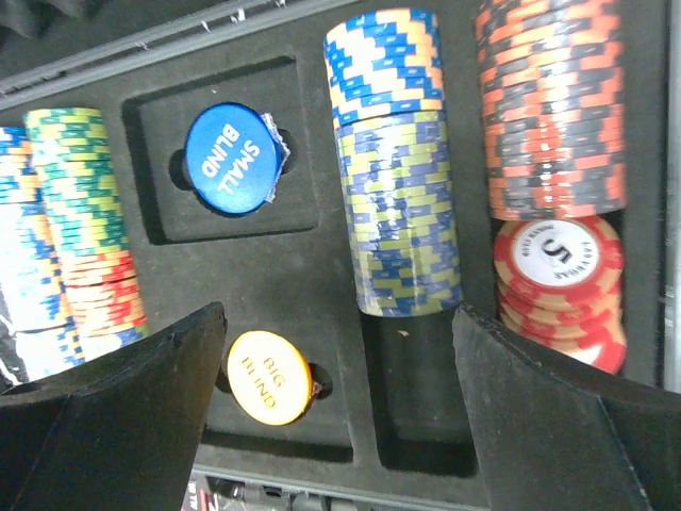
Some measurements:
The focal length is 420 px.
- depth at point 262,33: 15.6cm.
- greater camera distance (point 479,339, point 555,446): Point 479,339.
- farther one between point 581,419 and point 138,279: Point 138,279.
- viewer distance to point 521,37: 11.4cm.
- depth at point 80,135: 18.6cm.
